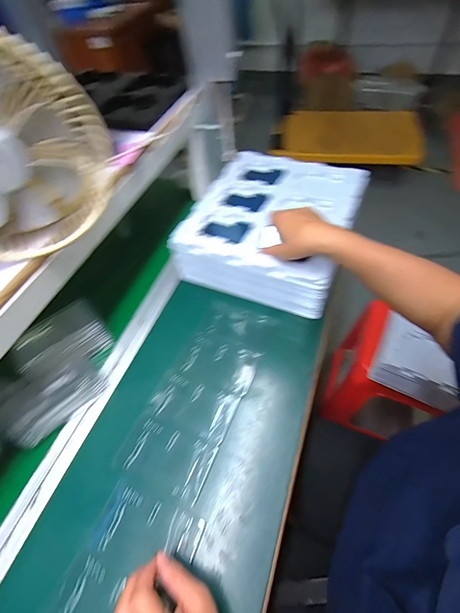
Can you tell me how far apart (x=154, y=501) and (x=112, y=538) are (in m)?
0.058

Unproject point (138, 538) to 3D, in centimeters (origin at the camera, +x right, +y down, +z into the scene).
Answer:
(-11.2, 28.3, 37.2)

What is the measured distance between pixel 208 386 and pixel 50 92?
40.3cm

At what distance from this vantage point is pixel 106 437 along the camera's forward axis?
0.445 metres

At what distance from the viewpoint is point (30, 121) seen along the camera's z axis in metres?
0.273

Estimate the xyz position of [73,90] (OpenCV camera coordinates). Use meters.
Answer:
(-0.147, -0.202, 0.286)

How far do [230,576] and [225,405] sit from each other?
0.635 feet

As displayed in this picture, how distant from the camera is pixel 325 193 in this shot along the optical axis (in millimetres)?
597

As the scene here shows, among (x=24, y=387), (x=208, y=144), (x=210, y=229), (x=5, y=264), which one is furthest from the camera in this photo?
(x=208, y=144)

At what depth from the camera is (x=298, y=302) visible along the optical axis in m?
0.524

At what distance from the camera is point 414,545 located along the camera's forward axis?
231 mm

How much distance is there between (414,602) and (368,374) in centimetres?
56.4

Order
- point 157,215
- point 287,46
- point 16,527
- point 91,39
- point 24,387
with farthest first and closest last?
point 91,39 → point 287,46 → point 157,215 → point 24,387 → point 16,527

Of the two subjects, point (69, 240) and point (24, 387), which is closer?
point (69, 240)

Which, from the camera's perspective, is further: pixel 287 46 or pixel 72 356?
pixel 287 46

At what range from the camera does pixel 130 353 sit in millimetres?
535

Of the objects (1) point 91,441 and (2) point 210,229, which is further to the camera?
(2) point 210,229

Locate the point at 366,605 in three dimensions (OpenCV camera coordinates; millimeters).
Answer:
(110, 240, 245)

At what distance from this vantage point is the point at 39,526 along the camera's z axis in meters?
0.401

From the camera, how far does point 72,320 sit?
519mm

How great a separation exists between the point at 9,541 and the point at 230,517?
0.928ft

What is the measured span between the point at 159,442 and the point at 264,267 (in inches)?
12.07

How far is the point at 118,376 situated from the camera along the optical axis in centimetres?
51.2
